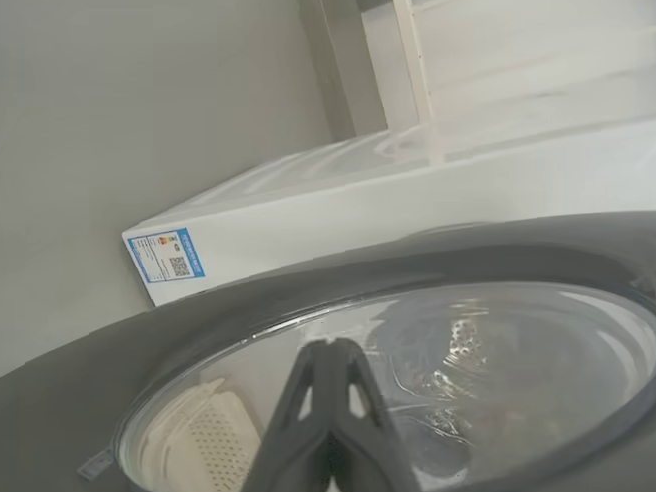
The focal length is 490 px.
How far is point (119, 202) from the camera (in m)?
0.682
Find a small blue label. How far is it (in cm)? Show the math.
Pixel: (165, 253)
Endpoints: (161, 232), (169, 280)
Apparent size = √((169 − 161)² + (280 − 232)²) = 49 px
Real size ≈ 6.7 cm
Distance = focal length × real size / apparent size = 490 × 6.7 / 49 = 67.0 cm
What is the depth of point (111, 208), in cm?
66.9
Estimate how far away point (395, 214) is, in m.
0.494
